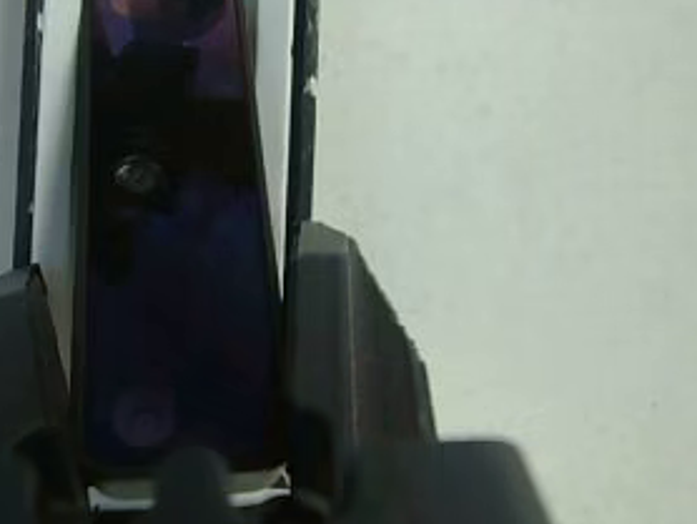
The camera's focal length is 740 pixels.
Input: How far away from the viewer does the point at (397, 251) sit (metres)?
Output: Looks like 0.159 metres.
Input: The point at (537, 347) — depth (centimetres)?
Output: 16.9 centimetres, roughly.
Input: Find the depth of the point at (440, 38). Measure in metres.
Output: It's roughly 0.167 metres from the lens.
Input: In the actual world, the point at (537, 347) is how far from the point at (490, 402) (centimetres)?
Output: Close to 1.6 centimetres.
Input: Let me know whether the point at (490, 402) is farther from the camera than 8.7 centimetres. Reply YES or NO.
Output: YES
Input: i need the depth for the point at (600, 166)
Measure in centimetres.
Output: About 17.8 centimetres from the camera.
